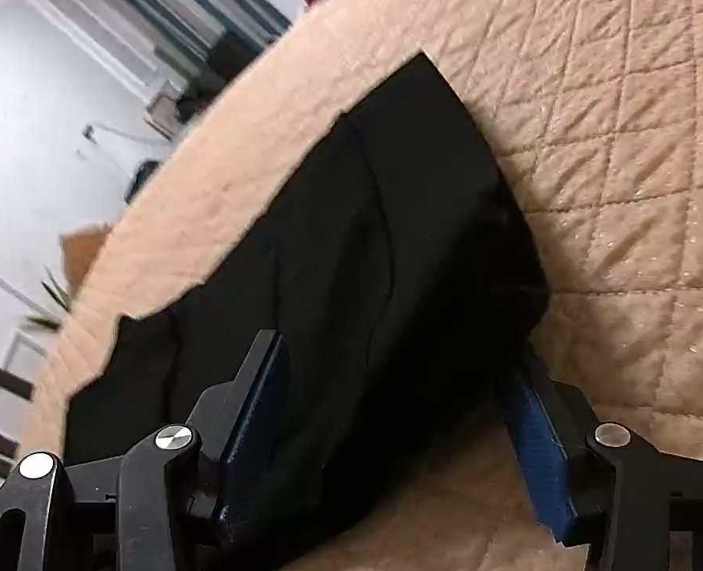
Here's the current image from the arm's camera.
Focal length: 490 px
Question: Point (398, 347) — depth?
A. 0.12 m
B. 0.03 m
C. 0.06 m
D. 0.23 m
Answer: A. 0.12 m

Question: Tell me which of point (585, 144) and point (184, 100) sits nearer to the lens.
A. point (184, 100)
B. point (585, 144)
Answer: B. point (585, 144)

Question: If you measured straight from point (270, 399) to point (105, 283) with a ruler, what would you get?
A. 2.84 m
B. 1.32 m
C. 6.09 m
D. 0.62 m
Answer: D. 0.62 m

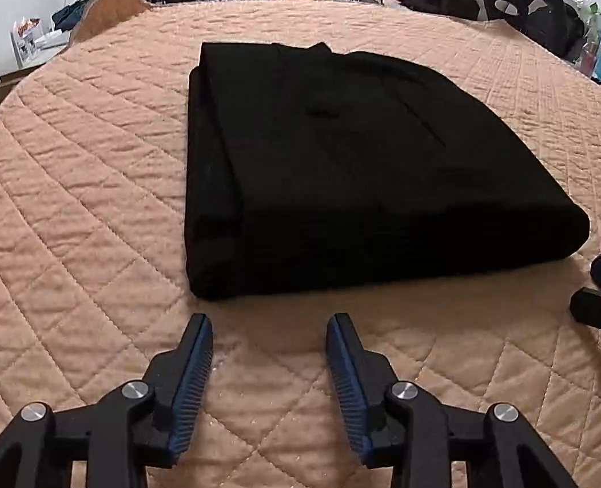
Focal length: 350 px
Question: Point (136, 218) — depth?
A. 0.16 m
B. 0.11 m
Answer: A. 0.16 m

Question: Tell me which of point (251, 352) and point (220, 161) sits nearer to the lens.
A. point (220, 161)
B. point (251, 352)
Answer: B. point (251, 352)

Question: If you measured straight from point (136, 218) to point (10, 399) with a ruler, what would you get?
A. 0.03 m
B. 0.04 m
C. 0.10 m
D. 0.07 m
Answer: C. 0.10 m

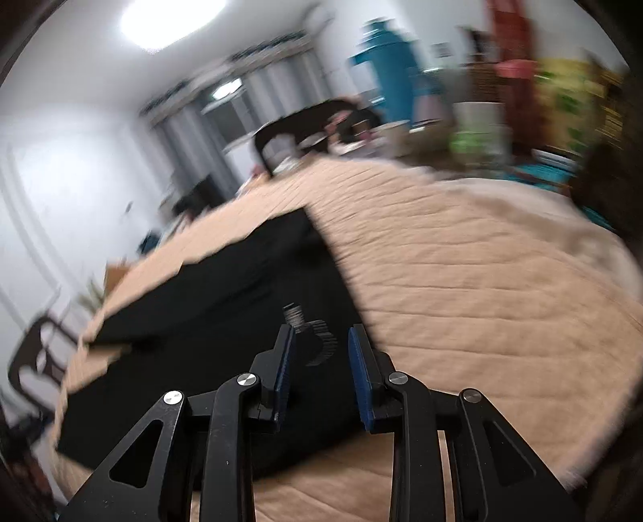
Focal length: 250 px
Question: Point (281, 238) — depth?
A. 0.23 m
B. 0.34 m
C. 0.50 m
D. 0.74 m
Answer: B. 0.34 m

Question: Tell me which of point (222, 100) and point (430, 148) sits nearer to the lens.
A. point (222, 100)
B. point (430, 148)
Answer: B. point (430, 148)

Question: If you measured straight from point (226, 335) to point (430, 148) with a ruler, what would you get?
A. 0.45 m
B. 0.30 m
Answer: A. 0.45 m

